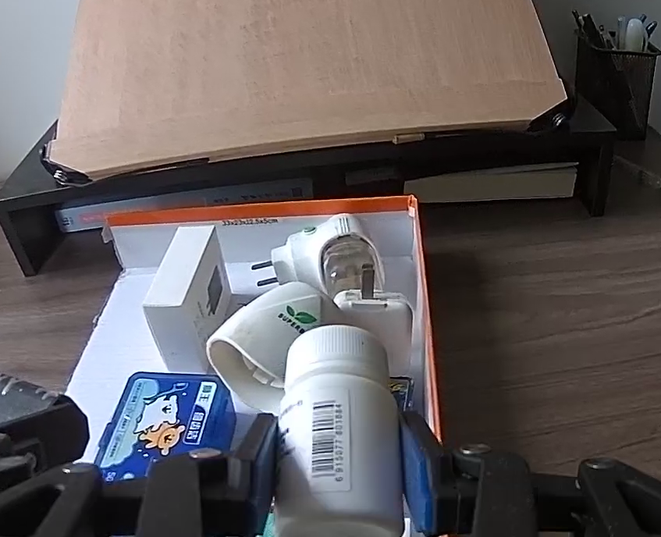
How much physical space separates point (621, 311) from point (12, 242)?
470mm

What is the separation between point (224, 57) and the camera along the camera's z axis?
1.408 ft

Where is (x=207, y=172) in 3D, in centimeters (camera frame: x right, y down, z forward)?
(-8.6, -6.8, 40.2)

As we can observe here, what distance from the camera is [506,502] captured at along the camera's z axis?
7.7cm

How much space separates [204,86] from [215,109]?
0.03 meters

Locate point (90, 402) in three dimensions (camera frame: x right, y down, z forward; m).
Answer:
(-0.149, 0.082, 0.337)

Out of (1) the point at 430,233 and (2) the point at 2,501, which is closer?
(2) the point at 2,501

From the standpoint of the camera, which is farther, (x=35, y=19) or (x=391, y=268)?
(x=35, y=19)

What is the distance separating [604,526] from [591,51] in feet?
1.82

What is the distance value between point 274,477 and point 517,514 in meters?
0.06

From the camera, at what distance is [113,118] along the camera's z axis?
1.378 ft

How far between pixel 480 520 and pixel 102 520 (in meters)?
0.06

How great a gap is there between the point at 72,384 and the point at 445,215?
0.31 m

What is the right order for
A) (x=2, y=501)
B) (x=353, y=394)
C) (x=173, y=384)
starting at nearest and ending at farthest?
(x=2, y=501), (x=353, y=394), (x=173, y=384)

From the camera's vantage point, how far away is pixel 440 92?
1.289 ft

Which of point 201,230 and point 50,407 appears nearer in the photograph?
point 50,407

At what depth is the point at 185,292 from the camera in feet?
1.04

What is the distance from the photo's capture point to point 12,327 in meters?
0.41

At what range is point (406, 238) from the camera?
40.5 centimetres

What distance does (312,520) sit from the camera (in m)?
0.11

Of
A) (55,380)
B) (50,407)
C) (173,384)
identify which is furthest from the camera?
(55,380)

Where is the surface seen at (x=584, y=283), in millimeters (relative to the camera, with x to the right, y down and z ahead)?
(177, 10, 382)

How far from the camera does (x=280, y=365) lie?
0.25m
